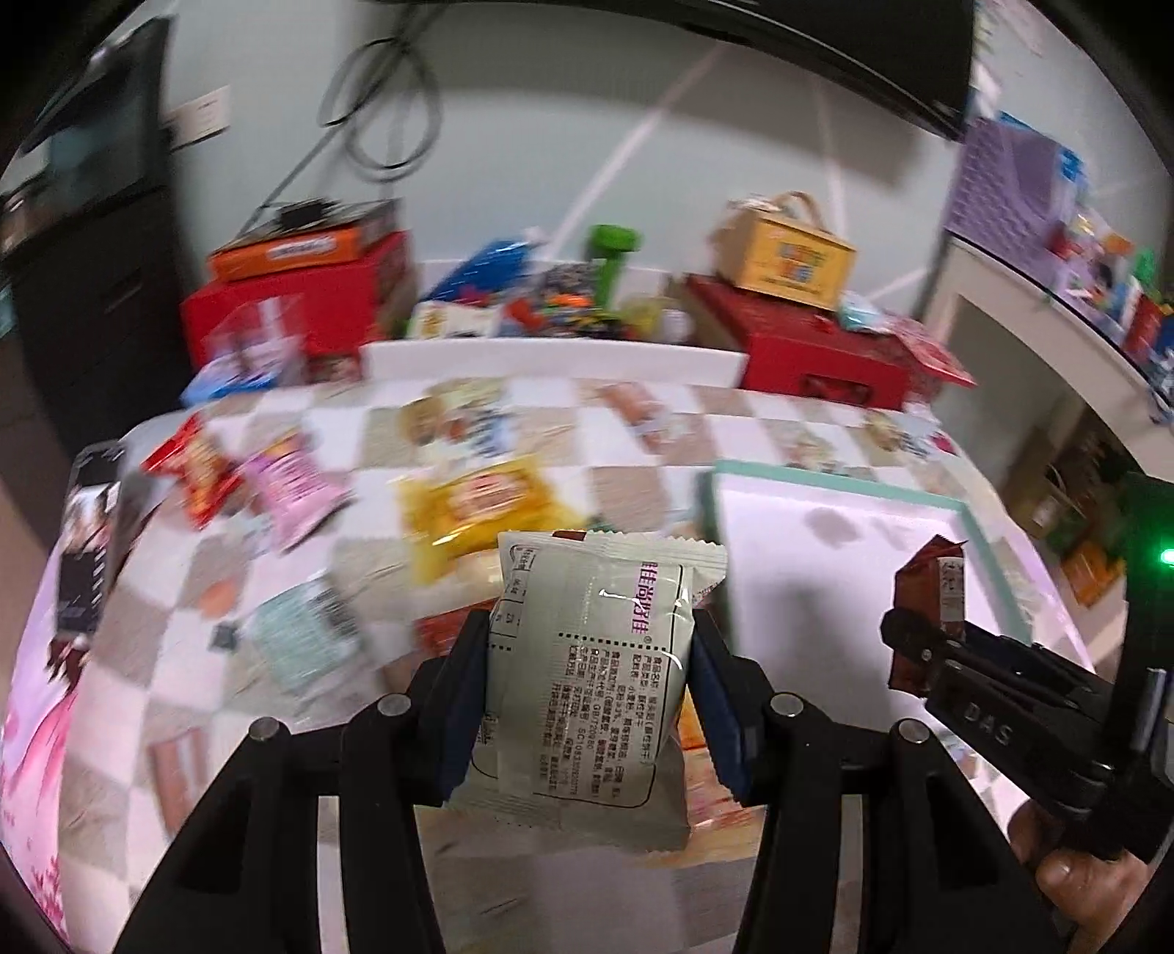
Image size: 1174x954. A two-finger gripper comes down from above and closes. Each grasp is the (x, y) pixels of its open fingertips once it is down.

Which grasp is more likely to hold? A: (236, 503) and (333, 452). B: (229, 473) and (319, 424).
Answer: A

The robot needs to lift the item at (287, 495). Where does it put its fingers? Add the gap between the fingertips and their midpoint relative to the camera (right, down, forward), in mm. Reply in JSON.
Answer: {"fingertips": [[253, 511], [327, 459]], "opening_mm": 71, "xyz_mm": [-219, -16, 284]}

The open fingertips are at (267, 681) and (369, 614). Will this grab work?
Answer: Yes

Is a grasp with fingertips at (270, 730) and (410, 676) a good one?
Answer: No

